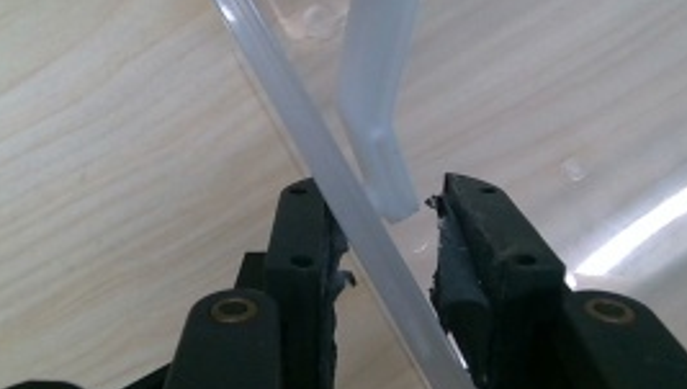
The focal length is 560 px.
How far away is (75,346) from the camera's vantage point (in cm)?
16.2

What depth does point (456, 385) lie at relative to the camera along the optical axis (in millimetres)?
86

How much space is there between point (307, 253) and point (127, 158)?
0.357ft

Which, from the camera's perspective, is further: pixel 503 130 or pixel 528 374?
pixel 503 130

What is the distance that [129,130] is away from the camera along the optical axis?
0.171 meters

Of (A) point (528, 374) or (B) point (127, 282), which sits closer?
(A) point (528, 374)

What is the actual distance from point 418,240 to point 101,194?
0.097 meters

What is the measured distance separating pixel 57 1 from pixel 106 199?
0.066 m

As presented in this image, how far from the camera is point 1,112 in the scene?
170mm

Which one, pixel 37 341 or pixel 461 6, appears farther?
pixel 461 6

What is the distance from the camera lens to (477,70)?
180mm

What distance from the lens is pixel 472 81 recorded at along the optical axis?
17.9 cm

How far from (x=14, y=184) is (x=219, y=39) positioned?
0.076 m

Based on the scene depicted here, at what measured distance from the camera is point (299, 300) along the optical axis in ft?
0.256

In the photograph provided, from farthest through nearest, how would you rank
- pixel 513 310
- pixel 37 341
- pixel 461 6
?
pixel 461 6 > pixel 37 341 > pixel 513 310

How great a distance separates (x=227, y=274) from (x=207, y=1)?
8.7cm

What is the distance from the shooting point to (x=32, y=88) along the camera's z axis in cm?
17.1

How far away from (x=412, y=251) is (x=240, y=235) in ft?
0.172

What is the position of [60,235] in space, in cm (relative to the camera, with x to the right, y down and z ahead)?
(-8.5, 1.2, 16.6)

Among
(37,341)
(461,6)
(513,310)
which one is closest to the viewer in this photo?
(513,310)

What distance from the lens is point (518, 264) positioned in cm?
8.0

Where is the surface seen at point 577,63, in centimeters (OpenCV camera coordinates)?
(7.6, -4.3, 18.2)

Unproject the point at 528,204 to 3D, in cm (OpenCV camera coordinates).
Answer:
(5.8, 0.3, 17.5)
